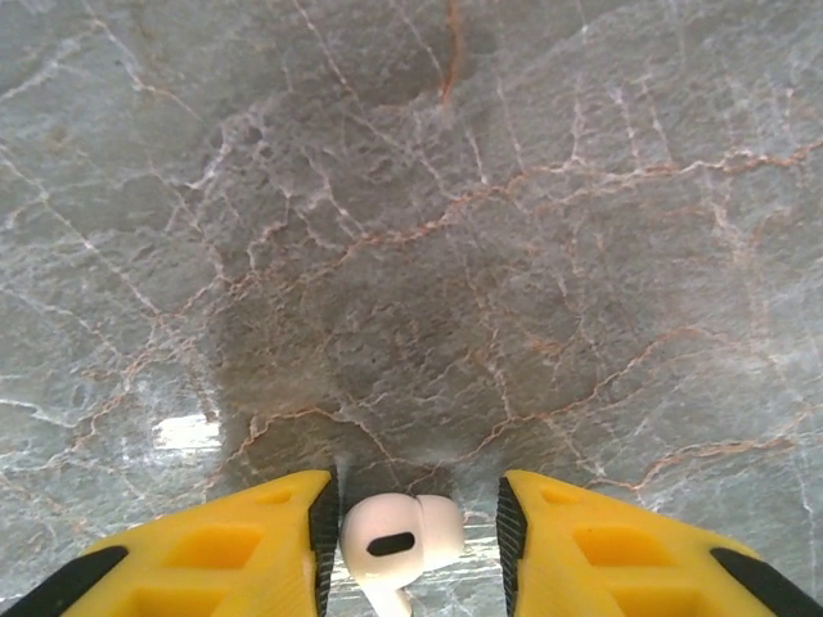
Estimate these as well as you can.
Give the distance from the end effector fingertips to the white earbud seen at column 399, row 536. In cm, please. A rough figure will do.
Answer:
1
